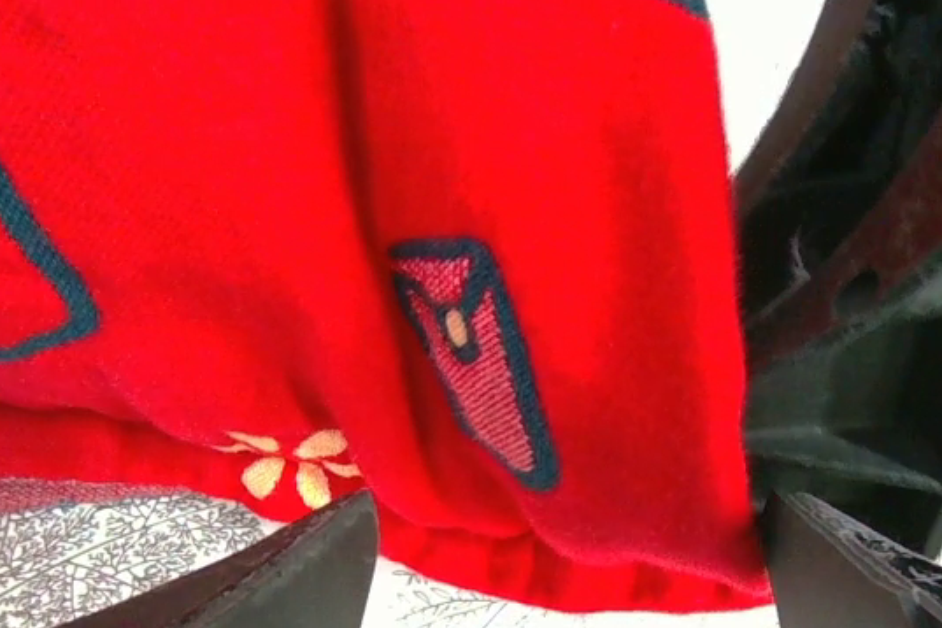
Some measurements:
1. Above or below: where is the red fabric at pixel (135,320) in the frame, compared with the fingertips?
Above.
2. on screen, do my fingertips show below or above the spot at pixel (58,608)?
Above.
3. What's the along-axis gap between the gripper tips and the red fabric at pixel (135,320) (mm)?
20 millimetres.
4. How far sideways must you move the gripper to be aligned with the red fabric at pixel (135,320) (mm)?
80 millimetres left.
